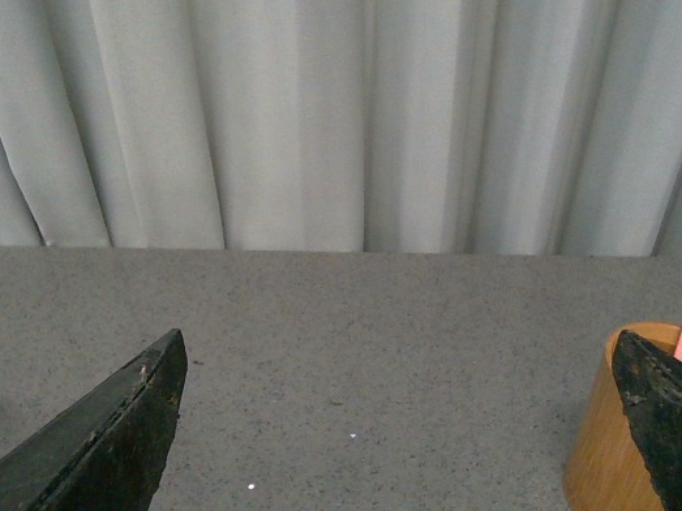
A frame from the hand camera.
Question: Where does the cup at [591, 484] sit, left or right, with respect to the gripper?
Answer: Right

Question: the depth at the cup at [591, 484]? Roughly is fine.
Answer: 335 mm

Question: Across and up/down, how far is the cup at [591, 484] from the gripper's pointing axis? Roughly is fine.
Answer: Right 151 mm, then down 244 mm

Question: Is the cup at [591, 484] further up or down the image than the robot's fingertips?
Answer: Down

